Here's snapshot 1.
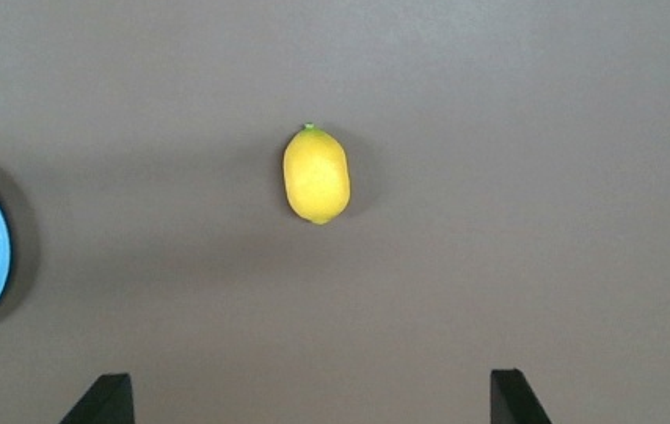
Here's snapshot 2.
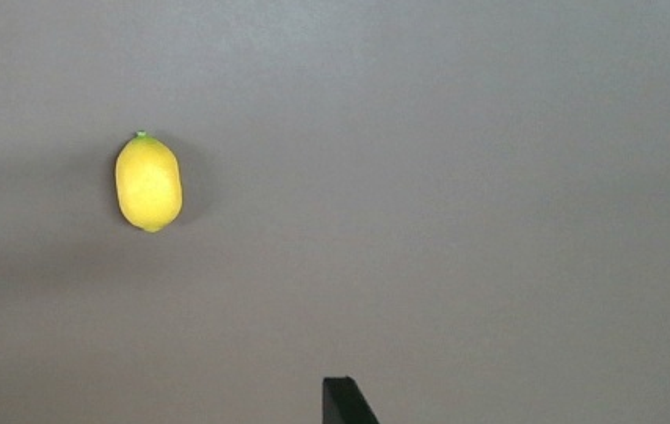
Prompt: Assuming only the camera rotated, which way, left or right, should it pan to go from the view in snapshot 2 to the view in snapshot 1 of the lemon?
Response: left

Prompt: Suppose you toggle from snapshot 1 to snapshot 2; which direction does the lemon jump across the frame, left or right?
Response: left

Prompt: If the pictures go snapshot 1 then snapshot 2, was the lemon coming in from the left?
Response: no

